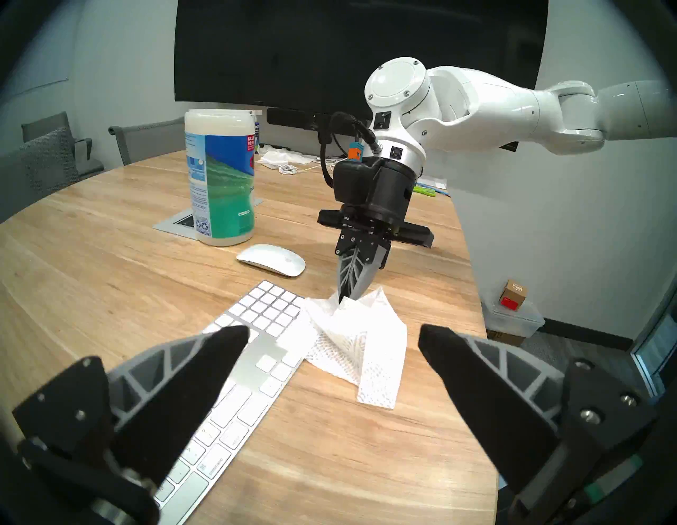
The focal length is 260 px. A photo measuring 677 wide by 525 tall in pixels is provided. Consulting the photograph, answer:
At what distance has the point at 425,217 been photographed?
0.710 meters

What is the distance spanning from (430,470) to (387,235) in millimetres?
229

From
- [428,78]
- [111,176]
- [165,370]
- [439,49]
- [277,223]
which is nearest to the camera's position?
[165,370]

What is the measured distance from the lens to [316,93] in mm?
1048

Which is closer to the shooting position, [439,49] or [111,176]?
[111,176]

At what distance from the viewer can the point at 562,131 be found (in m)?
0.282

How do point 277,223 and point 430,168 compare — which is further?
point 430,168

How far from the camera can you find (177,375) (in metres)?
0.066

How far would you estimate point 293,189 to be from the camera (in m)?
0.763

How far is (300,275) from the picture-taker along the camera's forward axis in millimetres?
403

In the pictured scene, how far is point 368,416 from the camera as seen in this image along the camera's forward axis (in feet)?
0.756

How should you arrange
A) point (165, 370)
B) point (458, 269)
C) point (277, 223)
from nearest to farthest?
point (165, 370) < point (458, 269) < point (277, 223)

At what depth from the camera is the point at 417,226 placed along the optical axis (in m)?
0.274

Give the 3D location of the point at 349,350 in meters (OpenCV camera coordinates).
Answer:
(0.014, 0.096, 0.273)

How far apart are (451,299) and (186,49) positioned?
5.155 feet

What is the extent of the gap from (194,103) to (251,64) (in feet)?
1.640

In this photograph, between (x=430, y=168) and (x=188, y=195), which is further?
(x=430, y=168)

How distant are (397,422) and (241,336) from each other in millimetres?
197

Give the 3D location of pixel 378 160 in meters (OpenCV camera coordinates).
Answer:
(0.044, -0.105, 0.266)

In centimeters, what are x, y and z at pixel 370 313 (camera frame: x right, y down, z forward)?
(3.7, 5.7, 27.8)

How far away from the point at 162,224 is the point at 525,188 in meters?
1.435

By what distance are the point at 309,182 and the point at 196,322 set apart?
649 millimetres

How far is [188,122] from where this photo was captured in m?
0.339
